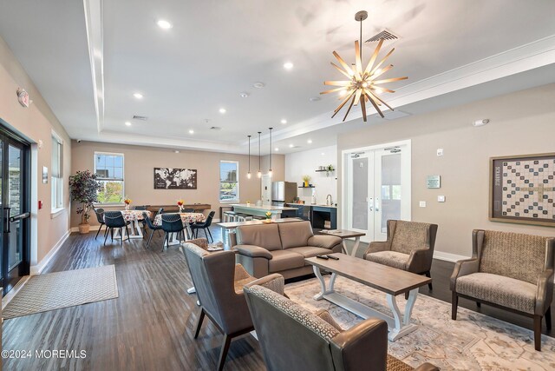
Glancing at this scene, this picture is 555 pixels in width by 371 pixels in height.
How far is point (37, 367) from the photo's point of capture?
2115mm

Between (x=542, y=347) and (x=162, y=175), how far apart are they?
995 centimetres

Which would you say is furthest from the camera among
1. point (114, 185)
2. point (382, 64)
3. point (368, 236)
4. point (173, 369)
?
point (114, 185)

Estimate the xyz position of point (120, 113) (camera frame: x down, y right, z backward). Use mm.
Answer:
(-1677, -3667, -6348)

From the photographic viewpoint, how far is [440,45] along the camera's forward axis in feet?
11.3

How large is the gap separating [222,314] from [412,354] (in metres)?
1.62

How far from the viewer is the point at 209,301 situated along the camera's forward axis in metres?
2.30

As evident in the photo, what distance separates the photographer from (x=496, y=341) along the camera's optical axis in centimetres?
246

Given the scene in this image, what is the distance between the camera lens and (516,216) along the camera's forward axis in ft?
14.0

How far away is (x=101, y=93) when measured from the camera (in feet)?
16.5

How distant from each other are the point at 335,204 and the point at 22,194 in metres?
7.20

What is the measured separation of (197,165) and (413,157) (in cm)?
761

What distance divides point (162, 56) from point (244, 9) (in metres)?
1.56

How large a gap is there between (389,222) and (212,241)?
4.33m

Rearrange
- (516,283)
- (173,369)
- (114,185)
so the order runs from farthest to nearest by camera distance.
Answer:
1. (114,185)
2. (516,283)
3. (173,369)

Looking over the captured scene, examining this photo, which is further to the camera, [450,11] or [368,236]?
[368,236]

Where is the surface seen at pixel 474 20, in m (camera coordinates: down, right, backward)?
(-1.78, 2.13, -2.94)

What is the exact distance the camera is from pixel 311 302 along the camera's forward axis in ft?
10.7

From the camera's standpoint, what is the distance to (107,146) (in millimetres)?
8898

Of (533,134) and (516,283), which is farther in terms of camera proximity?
(533,134)

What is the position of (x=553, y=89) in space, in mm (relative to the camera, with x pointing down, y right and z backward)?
(-1389, 3985, -3932)

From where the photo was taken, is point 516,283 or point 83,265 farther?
point 83,265

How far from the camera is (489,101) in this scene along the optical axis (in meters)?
4.59
